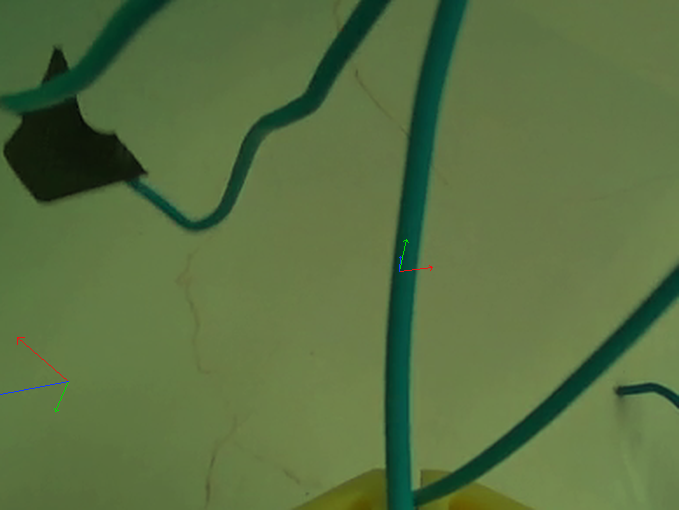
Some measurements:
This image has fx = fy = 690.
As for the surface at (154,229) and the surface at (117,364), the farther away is the surface at (154,229).
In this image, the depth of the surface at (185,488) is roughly 16.2 cm.
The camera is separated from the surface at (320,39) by 28.2 cm.
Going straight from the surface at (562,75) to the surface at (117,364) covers 23.8 cm.
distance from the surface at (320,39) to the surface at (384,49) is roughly 2.8 cm
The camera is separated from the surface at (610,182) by 27.3 cm.
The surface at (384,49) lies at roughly 28.9 cm from the camera.
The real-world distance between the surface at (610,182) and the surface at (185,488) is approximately 20.2 cm.
